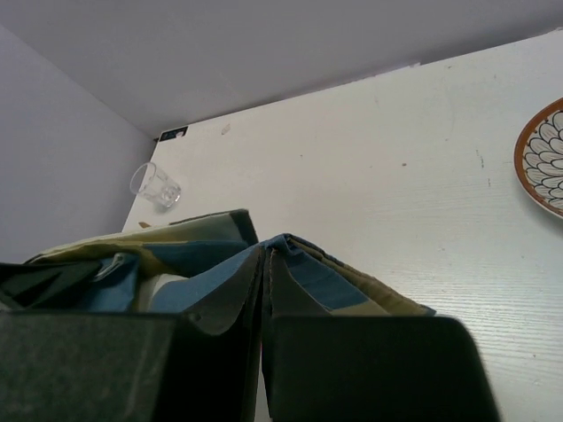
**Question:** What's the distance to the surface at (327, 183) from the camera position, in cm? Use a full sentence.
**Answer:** The depth of the surface at (327, 183) is 62.3 cm.

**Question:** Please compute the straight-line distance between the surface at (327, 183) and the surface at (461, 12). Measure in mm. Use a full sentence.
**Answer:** From the surface at (327, 183) to the surface at (461, 12) it is 353 mm.

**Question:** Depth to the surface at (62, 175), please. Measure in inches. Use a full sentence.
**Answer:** The camera is separated from the surface at (62, 175) by 33.2 in.

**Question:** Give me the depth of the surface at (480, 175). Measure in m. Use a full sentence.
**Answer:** The distance between the lens and the surface at (480, 175) is 0.491 m.

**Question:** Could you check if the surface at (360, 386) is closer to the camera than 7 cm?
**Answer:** yes

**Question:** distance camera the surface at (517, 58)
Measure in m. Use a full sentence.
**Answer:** The camera sees the surface at (517, 58) at a depth of 0.548 m.

